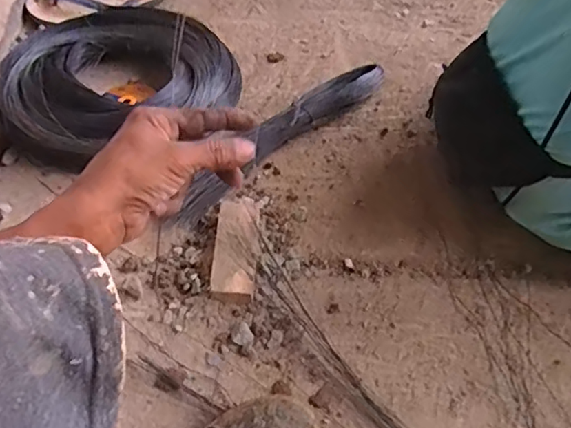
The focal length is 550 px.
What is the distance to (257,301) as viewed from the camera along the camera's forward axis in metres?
0.69

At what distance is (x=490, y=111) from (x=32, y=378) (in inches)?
25.97

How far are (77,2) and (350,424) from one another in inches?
33.20

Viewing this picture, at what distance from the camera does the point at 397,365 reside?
65.6 cm

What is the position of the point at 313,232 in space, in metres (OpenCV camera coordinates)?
(0.038, 0.026, 0.760)

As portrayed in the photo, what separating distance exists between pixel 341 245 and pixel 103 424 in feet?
1.70

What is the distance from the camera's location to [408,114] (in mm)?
897

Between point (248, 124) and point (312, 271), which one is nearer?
point (248, 124)

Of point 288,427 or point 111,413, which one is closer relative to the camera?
point 111,413

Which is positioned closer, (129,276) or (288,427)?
(288,427)

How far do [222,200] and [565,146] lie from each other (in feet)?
1.40

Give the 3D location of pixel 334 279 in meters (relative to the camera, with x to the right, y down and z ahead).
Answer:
(0.063, 0.085, 0.719)

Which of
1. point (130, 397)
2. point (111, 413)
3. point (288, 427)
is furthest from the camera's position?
point (130, 397)

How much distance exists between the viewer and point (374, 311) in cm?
69.5

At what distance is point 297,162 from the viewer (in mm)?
827

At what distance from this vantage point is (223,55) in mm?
866

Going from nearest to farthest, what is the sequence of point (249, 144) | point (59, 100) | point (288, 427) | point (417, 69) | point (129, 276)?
point (249, 144) → point (288, 427) → point (129, 276) → point (59, 100) → point (417, 69)

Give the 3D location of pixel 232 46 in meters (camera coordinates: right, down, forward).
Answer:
(-0.094, -0.297, 0.962)

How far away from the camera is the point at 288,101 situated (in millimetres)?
900

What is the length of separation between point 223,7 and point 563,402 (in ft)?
2.75

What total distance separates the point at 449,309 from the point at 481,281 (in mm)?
62

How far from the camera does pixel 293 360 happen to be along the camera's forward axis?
25.61 inches

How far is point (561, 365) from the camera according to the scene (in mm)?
659
